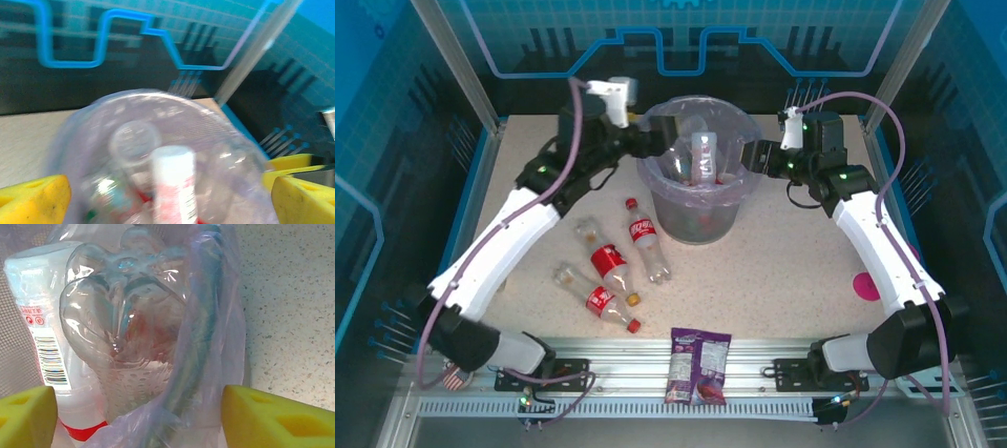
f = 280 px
how far sideways is the bin located at (x=210, y=235) from the tool tip
[A] left: 28 mm [B] right: 28 mm
Answer: [B] right: 28 mm
How far are the fingers' ends from the white-labelled bottle located at (x=43, y=314)?
[A] 101 mm [B] 210 mm [C] 24 mm [D] 49 mm
Answer: [A] 101 mm
Depth of the bin located at (x=210, y=235) from the viewer?
[A] 11 mm [B] 106 mm [C] 50 mm [D] 24 mm
Answer: [B] 106 mm
up/down in my cam frame to face the bin located at (x=210, y=235)
[A] up [B] down
Answer: [A] up
